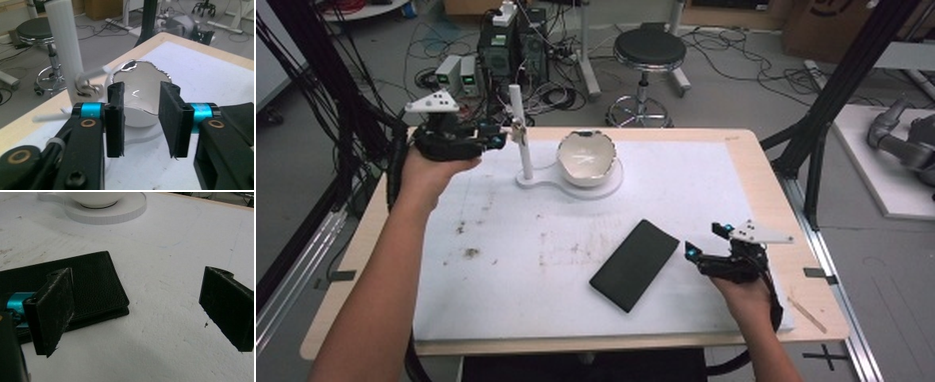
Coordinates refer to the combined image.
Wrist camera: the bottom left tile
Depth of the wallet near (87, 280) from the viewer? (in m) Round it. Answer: about 0.18 meters
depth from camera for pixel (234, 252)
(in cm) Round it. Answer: about 24 centimeters
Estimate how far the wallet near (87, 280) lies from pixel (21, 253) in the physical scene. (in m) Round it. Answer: about 0.14 meters
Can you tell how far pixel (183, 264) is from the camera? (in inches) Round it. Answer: about 9 inches
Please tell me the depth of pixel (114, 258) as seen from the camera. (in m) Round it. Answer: about 0.24 meters
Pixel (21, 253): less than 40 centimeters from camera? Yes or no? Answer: yes
